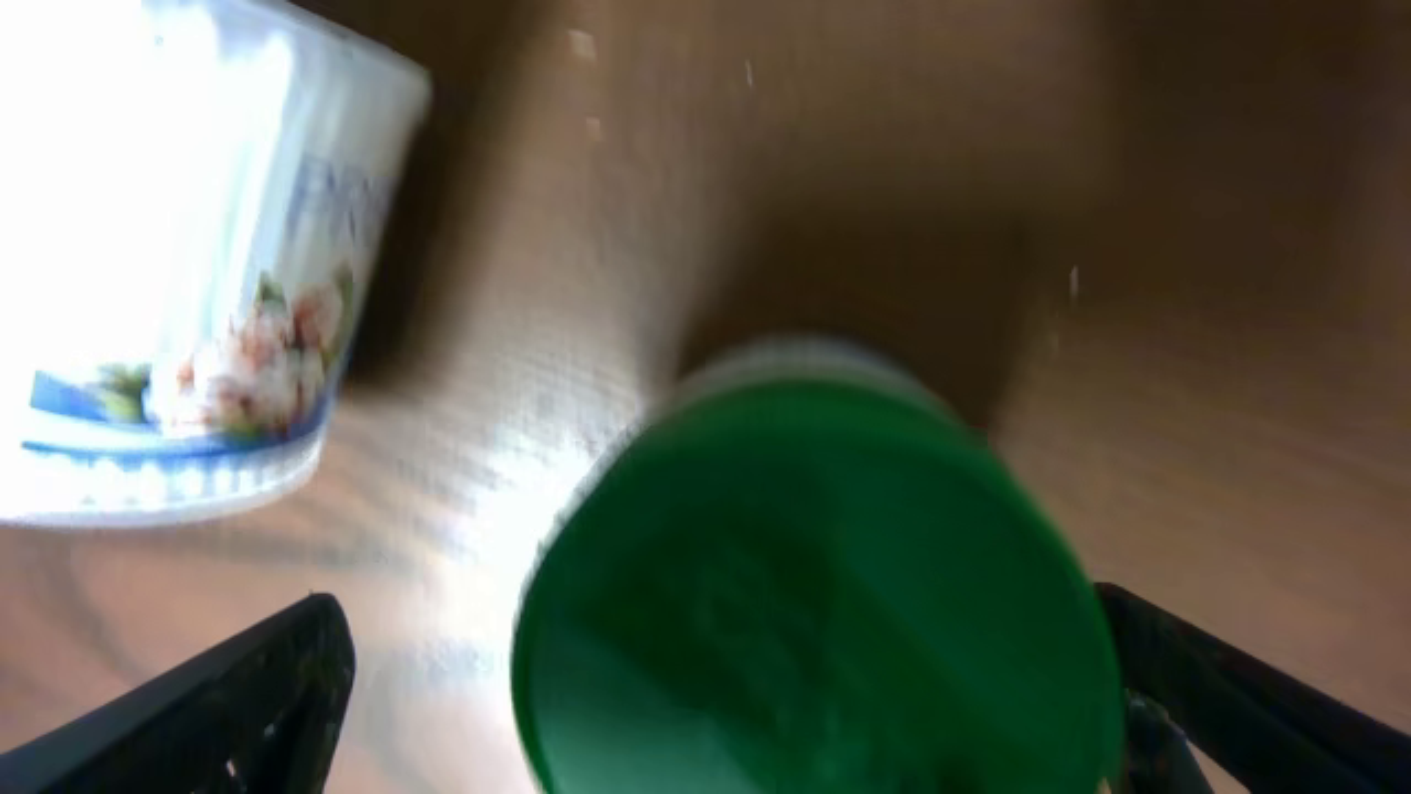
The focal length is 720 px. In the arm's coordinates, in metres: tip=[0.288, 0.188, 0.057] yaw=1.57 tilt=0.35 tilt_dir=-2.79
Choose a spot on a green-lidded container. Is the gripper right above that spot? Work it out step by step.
Green-lidded container: pixel (816, 585)
Where the gripper would land: (697, 656)
Offset right in the picture ≈ 0.014 m
Offset up in the picture ≈ 0.017 m
Picture right, in the arm's axes = (cos(yaw), sin(yaw)) = (cos(1.57), sin(1.57)) = (0.001, 1.000)
Picture up, in the arm's axes = (-sin(yaw), cos(yaw)) = (-1.000, 0.001)
Move = offset right × picture right + offset up × picture up = 0.014 × (0.001, 1.000) + 0.017 × (-1.000, 0.001) = (-0.017, 0.014) m
Goal = tip + move = (0.288, 0.188) + (-0.017, 0.014) = (0.271, 0.202) m
Distance to move = √((-0.017)² + 0.014²) = 0.022 m
Lined up (within 0.02 m)? 0.022 ≥ 0.02, so no
